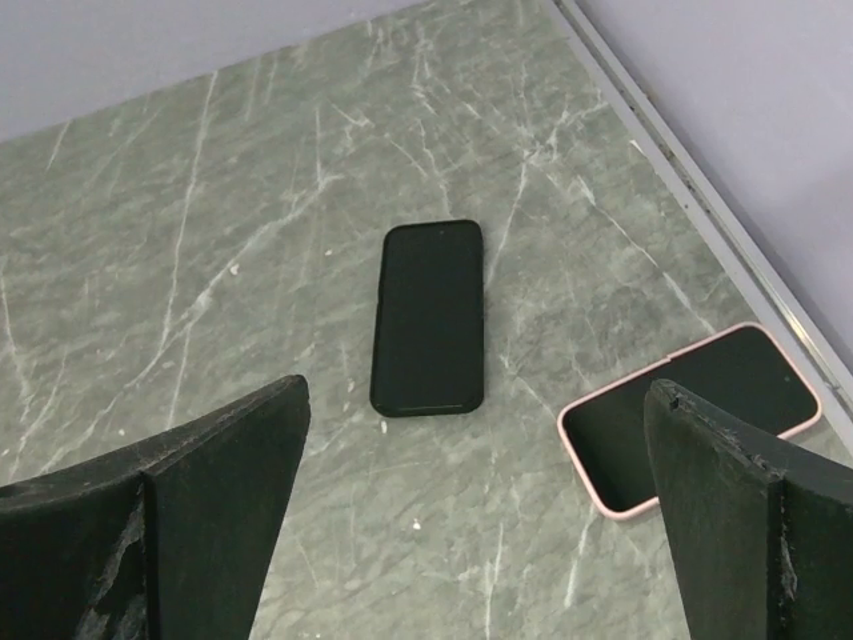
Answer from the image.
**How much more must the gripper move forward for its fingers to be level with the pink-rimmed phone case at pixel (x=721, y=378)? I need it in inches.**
5.0

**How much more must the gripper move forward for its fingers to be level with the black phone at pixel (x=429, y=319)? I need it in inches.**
7.0

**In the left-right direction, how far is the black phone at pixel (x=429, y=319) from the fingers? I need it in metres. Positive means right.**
-0.043

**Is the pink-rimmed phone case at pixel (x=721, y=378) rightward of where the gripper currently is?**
Yes.

